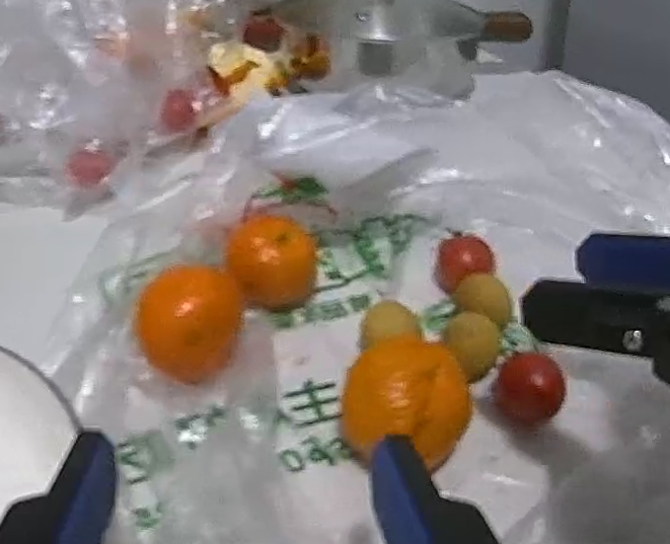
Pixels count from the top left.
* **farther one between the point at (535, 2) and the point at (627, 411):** The point at (535, 2)
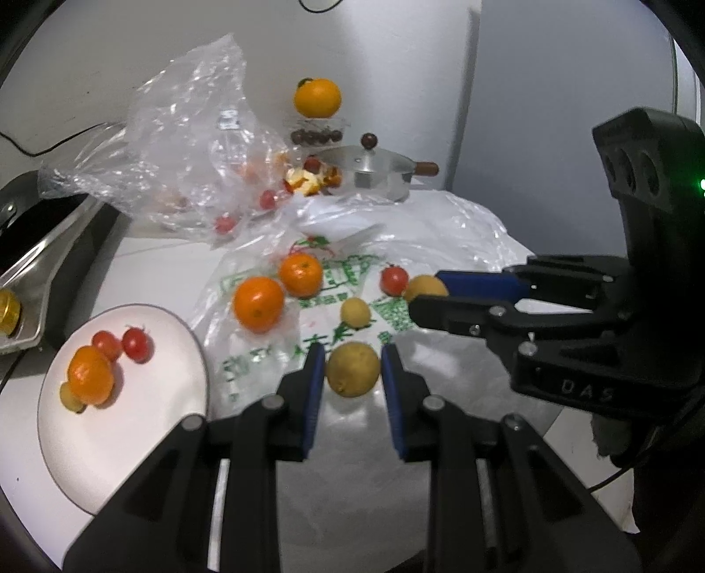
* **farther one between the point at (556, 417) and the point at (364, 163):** The point at (364, 163)
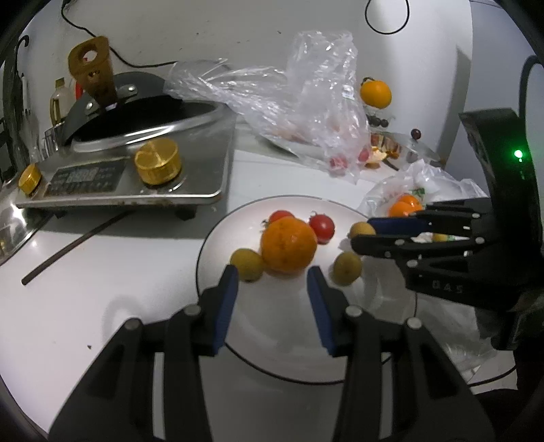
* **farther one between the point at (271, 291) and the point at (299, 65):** The point at (299, 65)
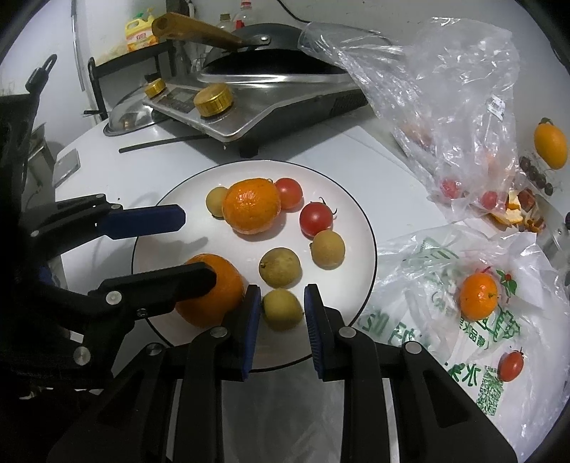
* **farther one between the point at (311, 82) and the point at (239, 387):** The point at (311, 82)
